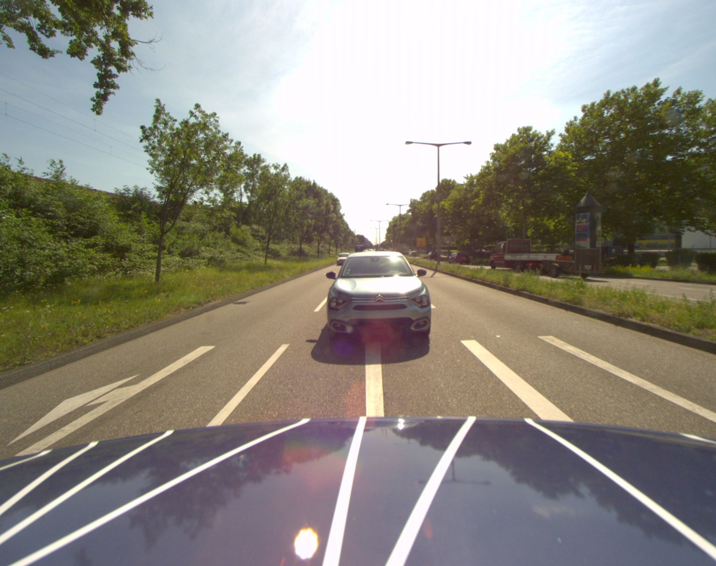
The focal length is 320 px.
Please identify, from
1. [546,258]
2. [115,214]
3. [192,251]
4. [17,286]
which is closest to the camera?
[17,286]

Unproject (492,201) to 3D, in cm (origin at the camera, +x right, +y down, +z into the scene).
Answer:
(1276, -769, 2964)

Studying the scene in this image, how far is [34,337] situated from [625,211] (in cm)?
3184

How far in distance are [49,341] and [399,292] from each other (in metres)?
6.18

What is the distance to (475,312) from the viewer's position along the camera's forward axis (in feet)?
27.0

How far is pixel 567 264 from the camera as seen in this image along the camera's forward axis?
16.8 metres

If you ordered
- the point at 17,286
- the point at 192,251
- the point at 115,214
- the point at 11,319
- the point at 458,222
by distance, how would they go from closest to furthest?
the point at 11,319
the point at 17,286
the point at 115,214
the point at 192,251
the point at 458,222

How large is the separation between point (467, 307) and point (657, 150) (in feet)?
88.7

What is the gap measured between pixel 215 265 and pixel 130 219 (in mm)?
5794

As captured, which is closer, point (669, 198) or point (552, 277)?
point (552, 277)

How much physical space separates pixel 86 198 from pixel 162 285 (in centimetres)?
688

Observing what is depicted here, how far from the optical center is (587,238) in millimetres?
20794

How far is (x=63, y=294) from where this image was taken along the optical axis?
412 inches

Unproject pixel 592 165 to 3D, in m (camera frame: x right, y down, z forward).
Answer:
(24.14, -12.05, 31.72)

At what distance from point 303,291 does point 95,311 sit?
284 inches

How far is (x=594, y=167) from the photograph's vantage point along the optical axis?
2680 cm

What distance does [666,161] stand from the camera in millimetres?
22861

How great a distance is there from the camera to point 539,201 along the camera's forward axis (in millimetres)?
26093

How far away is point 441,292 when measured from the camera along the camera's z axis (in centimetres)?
1225

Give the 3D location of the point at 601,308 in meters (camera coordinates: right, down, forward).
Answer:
(5.30, 0.54, 6.96)

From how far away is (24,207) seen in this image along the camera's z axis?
14.0 metres

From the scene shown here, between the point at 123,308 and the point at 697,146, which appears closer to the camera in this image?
the point at 123,308

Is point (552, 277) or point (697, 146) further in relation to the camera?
point (697, 146)
